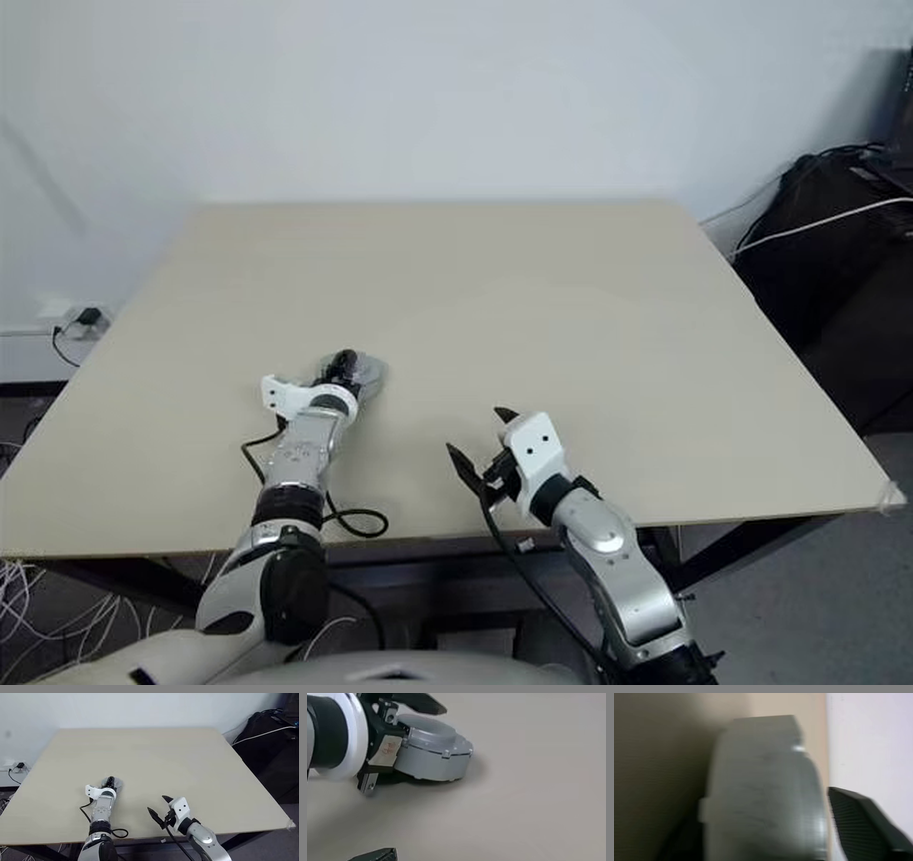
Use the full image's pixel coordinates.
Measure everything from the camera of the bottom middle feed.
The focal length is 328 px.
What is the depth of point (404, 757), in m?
0.261
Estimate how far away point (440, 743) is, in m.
0.260
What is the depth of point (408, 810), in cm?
26.1
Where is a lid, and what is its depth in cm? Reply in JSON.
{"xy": [432, 750], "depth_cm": 26.0}
